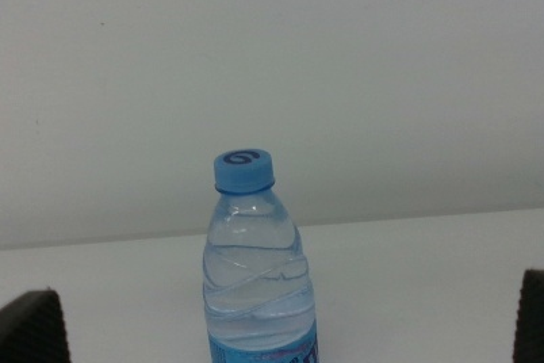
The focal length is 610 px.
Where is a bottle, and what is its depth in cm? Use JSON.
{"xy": [260, 305], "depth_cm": 32.3}
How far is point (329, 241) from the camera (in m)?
0.566
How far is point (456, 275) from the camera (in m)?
0.499
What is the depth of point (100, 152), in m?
0.620
